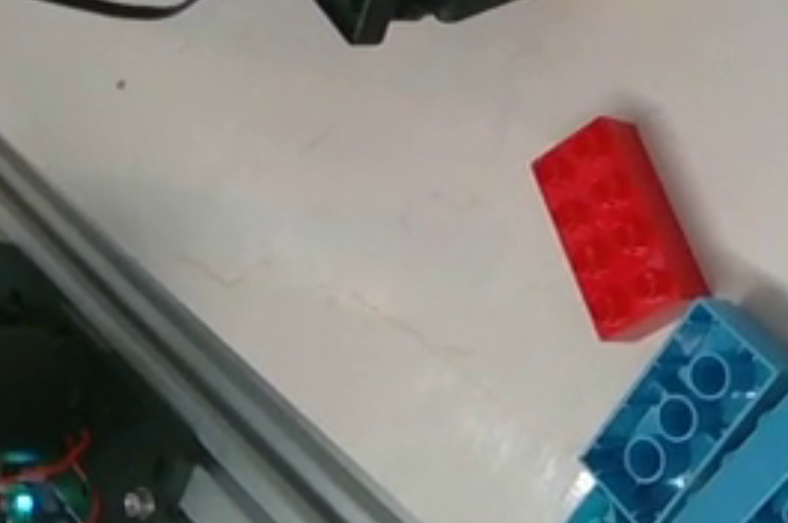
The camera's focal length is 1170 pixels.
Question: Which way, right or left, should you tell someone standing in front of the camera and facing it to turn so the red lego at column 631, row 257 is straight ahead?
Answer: left

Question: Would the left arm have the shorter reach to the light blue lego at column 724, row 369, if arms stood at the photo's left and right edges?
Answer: no

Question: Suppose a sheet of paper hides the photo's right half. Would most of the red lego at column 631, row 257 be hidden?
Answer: yes

